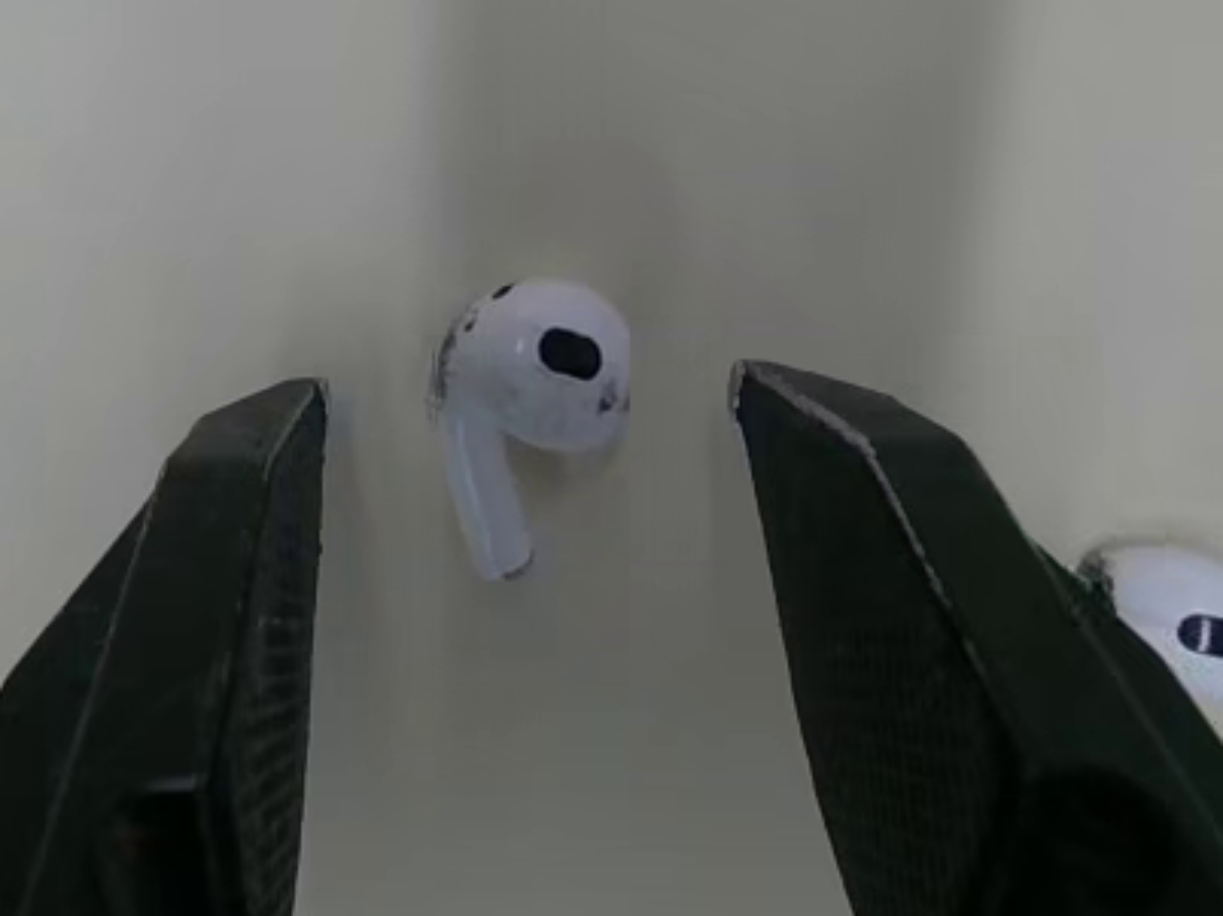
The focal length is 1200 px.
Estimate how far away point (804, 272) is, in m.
0.103
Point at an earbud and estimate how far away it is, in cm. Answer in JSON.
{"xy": [533, 363], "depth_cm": 10.0}
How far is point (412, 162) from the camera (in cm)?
9.9
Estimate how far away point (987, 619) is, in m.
0.063
